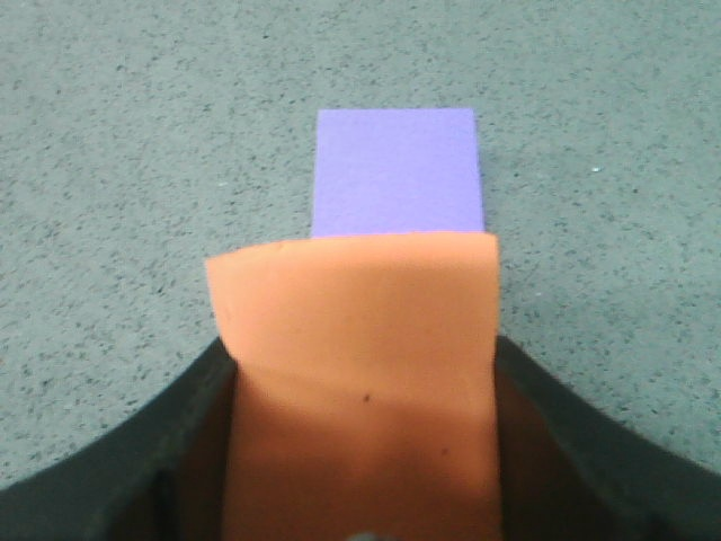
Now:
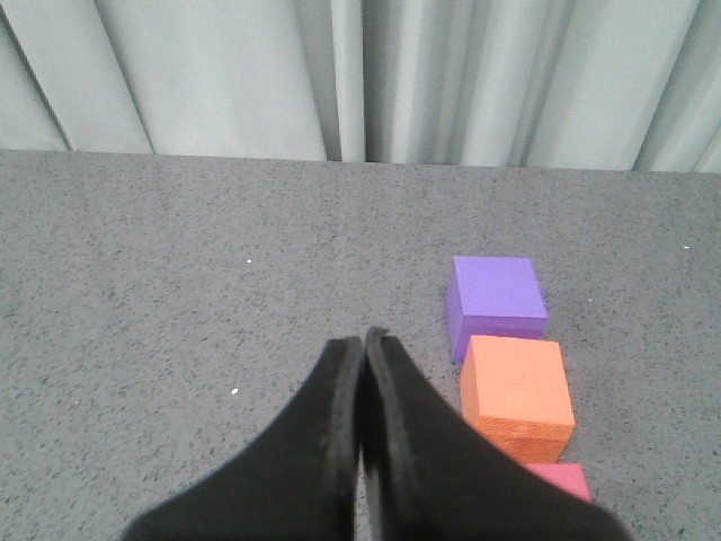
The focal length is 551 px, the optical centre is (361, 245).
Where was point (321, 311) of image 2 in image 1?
[109, 205]
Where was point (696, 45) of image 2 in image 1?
out of view
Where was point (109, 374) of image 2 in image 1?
out of view
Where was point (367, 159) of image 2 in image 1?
out of view
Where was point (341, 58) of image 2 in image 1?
out of view
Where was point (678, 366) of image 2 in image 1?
out of view
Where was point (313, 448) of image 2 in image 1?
on the gripper
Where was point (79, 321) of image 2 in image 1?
out of view
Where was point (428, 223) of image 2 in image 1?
[327, 25]
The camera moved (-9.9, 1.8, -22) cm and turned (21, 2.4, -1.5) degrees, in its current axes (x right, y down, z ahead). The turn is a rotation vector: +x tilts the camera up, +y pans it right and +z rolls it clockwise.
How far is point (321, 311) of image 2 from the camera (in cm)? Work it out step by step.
Same point in image 1: (109, 205)
Lens distortion: small
With the camera's turn undone = (109, 205) rotated by (-21, -2.4, 1.5) degrees = (68, 406)
Disparity in x = 68 − 321 = -253 px
Pixels from centre = 68 − 361 = -293 px
Depth = (focal length × move right − pixels from centre × move ahead) ÷ disparity = (551 × (-9.9) − (-293) × (-22)) ÷ (-253) = (-5454.9 − 6446) ÷ (-253) = -11900.9 ÷ (-253) = 47.0 cm
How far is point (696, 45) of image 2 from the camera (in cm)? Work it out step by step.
Same point in image 1: out of view, so can't triangulate
Estimated depth ≈ 55.1 cm
